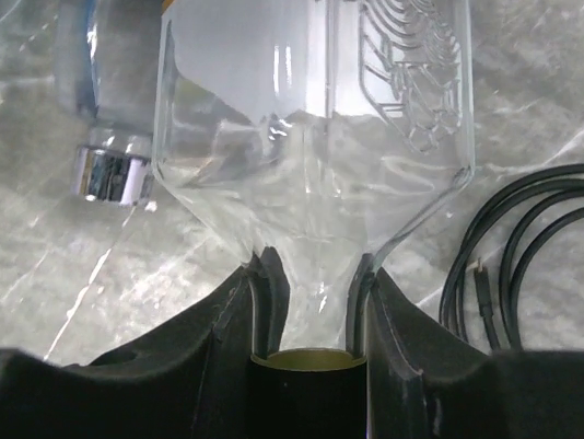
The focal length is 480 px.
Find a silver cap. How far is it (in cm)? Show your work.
Location: (113, 172)
Endpoints: (110, 201), (117, 151)
Apparent size = sqrt((117 - 110)^2 + (201 - 151)^2) = 50 px
Actual size: about 2.2 cm
Depth = focal length * actual size / apparent size = 480 * 2.2 / 50 = 21.1 cm
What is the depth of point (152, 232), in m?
0.288
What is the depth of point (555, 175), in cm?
26.9
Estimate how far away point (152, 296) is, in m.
0.289
